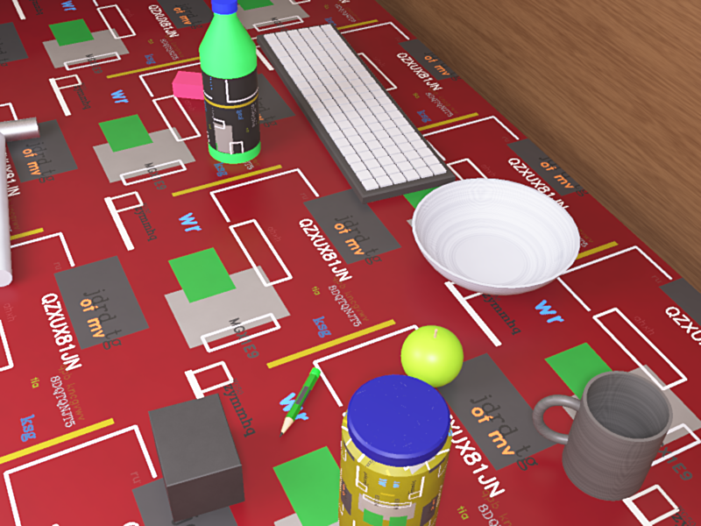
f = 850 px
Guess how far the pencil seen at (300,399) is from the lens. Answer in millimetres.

832

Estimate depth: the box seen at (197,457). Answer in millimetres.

723

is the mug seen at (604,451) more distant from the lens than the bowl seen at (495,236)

no

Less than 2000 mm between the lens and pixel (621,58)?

yes

